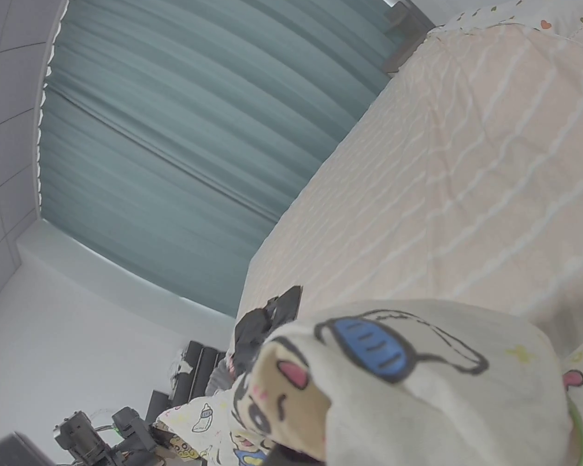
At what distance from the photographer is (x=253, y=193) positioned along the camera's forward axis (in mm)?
1942

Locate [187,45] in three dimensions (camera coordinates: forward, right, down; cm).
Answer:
(132.3, -73.4, -121.9)

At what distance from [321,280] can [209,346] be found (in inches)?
94.99

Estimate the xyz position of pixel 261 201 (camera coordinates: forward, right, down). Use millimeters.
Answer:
(1982, -244, -253)

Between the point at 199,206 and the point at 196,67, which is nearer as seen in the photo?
the point at 196,67

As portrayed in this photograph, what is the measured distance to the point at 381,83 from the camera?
1.402 metres

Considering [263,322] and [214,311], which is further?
[214,311]

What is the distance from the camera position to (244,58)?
1364 millimetres

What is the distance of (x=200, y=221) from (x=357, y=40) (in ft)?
6.136

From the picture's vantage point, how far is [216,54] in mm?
1360

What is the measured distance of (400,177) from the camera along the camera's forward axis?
573 millimetres

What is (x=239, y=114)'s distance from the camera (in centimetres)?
159.0

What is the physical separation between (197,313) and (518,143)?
3.102 m

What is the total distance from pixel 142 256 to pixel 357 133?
245.2 cm

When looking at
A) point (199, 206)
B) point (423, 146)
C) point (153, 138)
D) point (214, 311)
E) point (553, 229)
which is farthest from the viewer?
point (214, 311)

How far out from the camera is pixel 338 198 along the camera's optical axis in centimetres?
90.7

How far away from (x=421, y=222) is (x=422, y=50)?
26.89 inches

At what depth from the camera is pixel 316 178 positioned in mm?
1368

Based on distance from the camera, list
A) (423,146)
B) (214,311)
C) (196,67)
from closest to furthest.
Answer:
(423,146) < (196,67) < (214,311)

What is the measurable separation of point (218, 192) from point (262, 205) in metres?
0.371

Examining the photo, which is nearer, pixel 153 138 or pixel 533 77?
pixel 533 77

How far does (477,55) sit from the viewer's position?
0.337 meters

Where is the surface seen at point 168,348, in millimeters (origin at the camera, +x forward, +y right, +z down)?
(2513, -1469, 1286)
